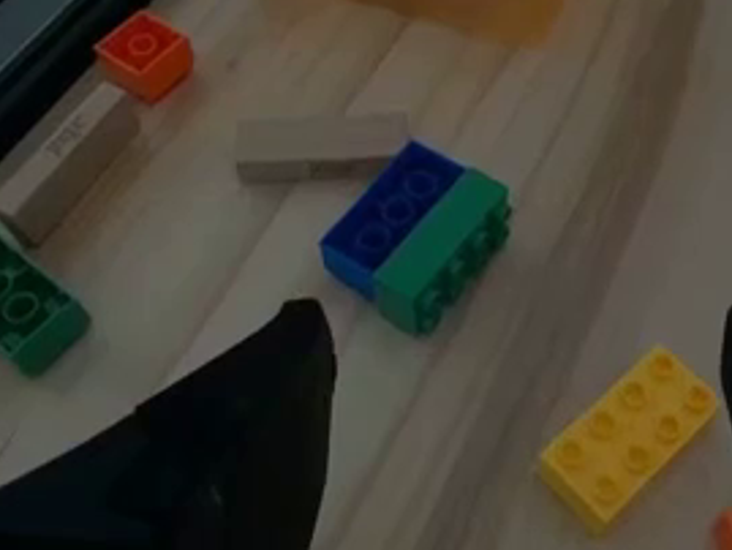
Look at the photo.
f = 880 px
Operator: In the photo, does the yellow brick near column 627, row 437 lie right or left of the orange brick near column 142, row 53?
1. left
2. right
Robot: 2
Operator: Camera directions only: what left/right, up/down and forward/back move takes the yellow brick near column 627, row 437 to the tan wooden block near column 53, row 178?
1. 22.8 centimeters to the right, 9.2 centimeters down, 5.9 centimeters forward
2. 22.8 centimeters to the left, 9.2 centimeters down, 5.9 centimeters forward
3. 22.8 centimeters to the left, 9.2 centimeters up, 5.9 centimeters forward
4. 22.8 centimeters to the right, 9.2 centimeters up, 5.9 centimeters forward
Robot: 3
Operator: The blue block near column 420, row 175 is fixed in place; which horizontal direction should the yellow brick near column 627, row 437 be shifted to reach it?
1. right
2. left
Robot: 2
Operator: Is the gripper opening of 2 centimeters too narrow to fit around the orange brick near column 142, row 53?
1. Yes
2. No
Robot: 1
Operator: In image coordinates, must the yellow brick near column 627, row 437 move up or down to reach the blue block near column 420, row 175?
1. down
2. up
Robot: 2
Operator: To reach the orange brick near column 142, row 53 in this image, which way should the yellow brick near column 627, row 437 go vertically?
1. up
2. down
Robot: 1
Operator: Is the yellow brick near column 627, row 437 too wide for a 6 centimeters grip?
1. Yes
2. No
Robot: 2
